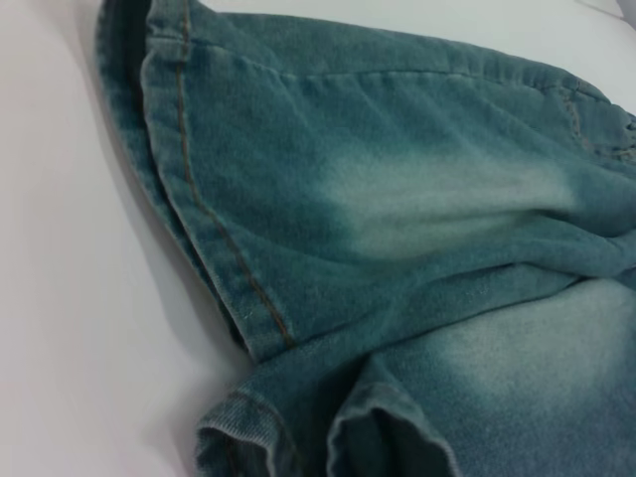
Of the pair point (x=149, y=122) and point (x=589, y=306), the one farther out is point (x=589, y=306).
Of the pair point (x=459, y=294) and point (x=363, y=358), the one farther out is point (x=459, y=294).
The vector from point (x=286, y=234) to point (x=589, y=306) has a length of 183 mm.
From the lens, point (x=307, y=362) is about 211 mm away.
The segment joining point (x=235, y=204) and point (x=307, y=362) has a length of 73 mm.
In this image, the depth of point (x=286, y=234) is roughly 255 mm.
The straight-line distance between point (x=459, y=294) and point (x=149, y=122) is 151 mm.
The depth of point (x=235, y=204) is 245 mm.
